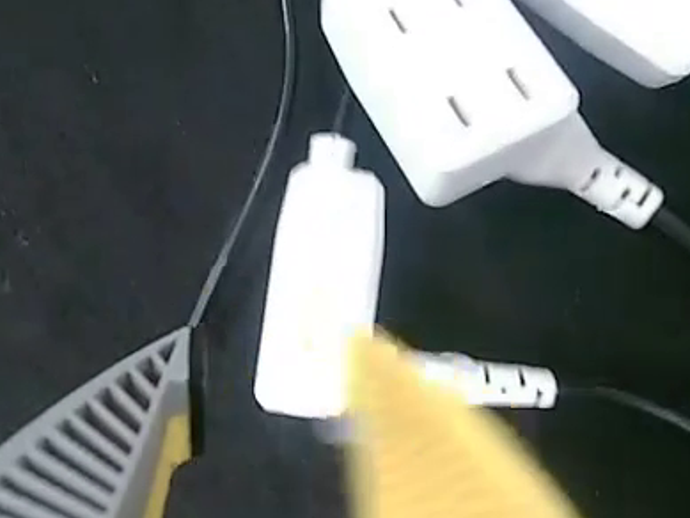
- farther one between pixel <479, 153> and pixel <511, 249>: Pixel <511, 249>
- pixel <527, 215>–pixel <460, 41> distance: 4.9 cm
- Euclidean pixel <479, 153>–pixel <655, 206>: 4.9 cm
- pixel <655, 206> z distance from camera: 17.3 cm
- sensor-to-pixel <460, 41> distance: 14.8 cm
- sensor-to-pixel <77, 39> distance: 18.3 cm
- spatial distance pixel <77, 39> to pixel <164, 146>: 3.3 cm
